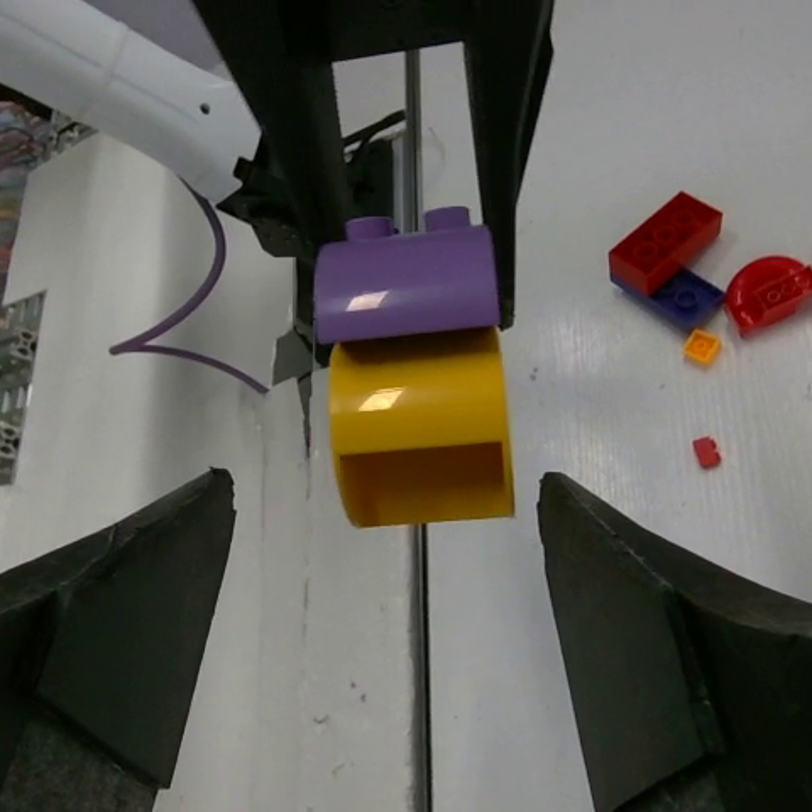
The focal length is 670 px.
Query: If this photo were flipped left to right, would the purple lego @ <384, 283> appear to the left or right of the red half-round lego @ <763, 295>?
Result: Right
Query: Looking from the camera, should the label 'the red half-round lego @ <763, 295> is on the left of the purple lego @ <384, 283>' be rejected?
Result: Yes
